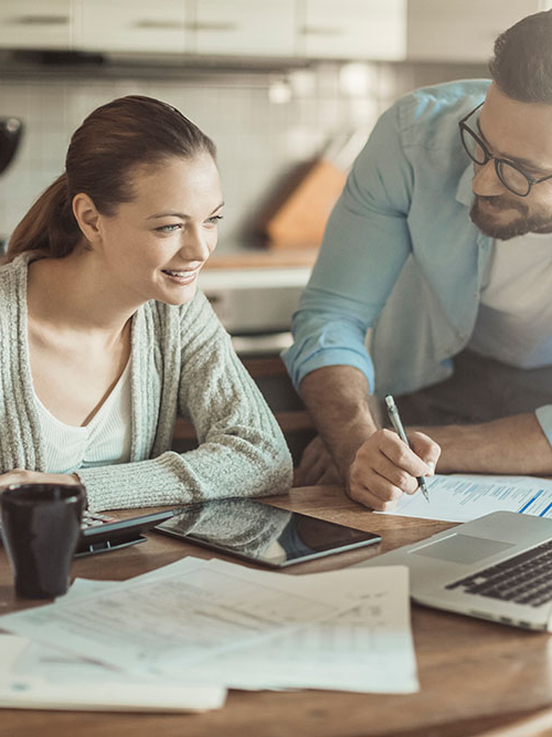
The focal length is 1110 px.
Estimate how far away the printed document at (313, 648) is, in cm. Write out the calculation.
Endpoints: (187, 665), (417, 665)
Physical size ≈ 18.7 cm
Apparent size = 417 - 187 = 230 px
Depth = focal length · physical size / apparent size = 1110 · 18.7 / 230 = 90.2 cm
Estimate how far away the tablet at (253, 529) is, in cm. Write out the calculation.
Endpoints: (155, 526), (379, 541)
Physical size ≈ 24.8 cm
Apparent size = √((379 - 155)² + (541 - 526)²) = 225 px
Depth = focal length · physical size / apparent size = 1110 · 24.8 / 225 = 122.3 cm
